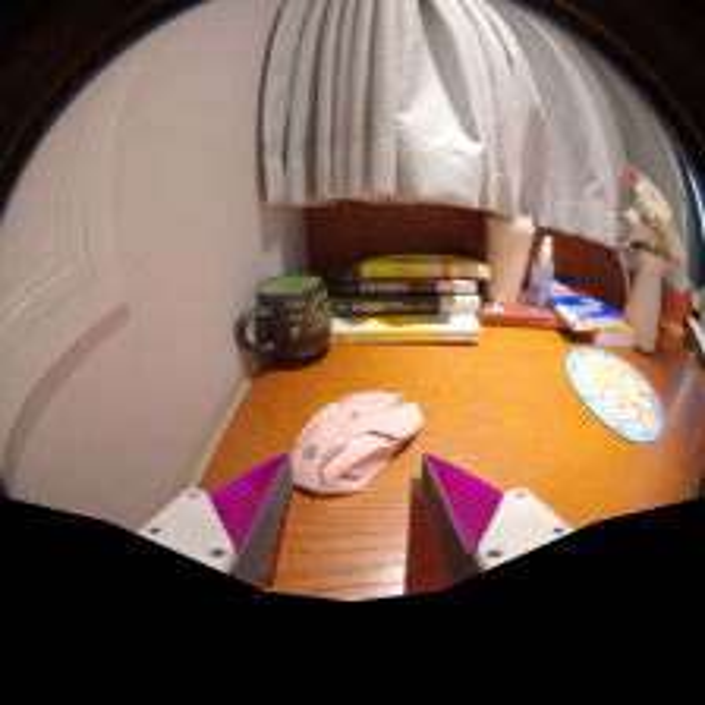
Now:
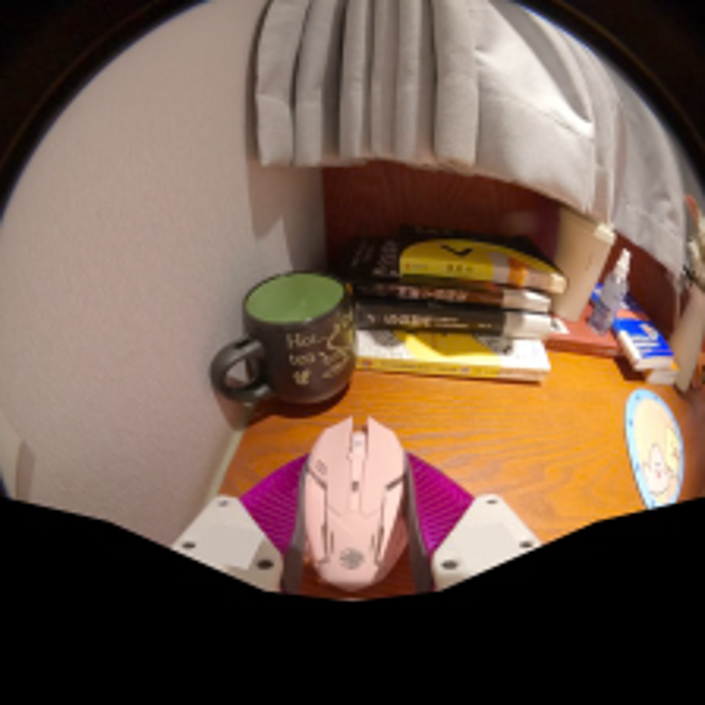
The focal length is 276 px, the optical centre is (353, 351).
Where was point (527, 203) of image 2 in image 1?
[463, 219]
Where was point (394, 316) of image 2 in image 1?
[358, 304]
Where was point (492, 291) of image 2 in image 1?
[429, 282]
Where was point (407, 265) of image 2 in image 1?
[366, 271]
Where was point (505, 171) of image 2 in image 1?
[413, 195]
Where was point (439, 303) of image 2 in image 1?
[390, 294]
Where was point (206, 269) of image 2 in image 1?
[236, 263]
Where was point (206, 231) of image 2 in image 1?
[237, 241]
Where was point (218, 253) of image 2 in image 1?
[243, 256]
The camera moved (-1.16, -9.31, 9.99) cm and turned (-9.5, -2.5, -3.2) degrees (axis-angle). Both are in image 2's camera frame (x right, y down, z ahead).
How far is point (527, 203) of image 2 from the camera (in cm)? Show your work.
Match in image 1: (463, 219)
Lens distortion: too large to triangulate
Estimated depth: about 30.4 cm
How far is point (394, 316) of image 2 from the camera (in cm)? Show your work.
Match in image 1: (358, 304)
Lens distortion: small
Corrected for the turn = (358, 304) rotated by (9.5, 2.5, 3.2) degrees = (375, 256)
Shift in y = 256 - 316 = -60 px
Pixels from centre = 256 - 351 = -95 px
Depth = (focal length * move down - pixels from centre * move ahead) / shift = (276 * (-9.31) - (-95) * 9.99) / (-60) = (-2569.56 - (-949.05)) / (-60) = -1620.51 / (-60) = 27.0 cm
